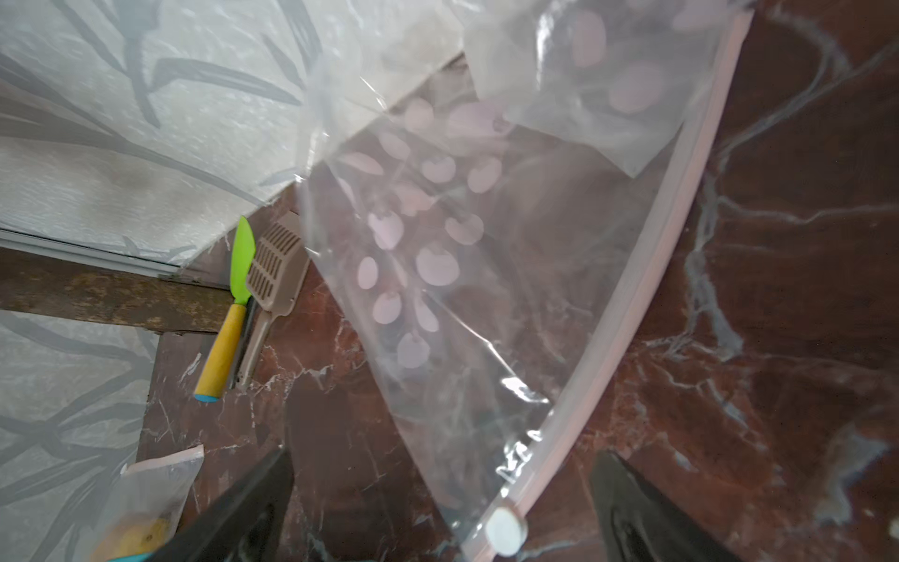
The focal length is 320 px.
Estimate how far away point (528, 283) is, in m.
0.176
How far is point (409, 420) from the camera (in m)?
0.209
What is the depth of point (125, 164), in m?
0.399
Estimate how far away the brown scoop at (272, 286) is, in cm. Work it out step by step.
Physical size ≈ 19.5 cm
Endpoints: (243, 389), (294, 213)
Apparent size = sqrt((294 - 243)^2 + (389 - 213)^2) = 183 px
Distance = focal length * physical size / apparent size = 320 * 19.5 / 183 = 34.1 cm
